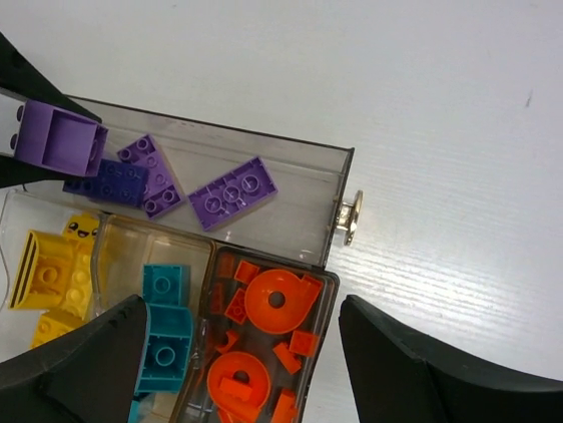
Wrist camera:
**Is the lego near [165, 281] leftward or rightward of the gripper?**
left

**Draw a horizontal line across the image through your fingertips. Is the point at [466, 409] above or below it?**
below

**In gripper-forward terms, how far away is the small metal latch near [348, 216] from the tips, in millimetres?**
roughly 111 millimetres

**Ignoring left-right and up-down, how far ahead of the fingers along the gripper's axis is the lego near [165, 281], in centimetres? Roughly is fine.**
roughly 10 centimetres

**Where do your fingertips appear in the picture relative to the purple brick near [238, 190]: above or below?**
below

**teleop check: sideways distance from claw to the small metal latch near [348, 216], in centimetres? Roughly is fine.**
7 centimetres right

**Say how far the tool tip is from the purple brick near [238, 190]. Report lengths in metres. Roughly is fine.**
roughly 0.16 metres

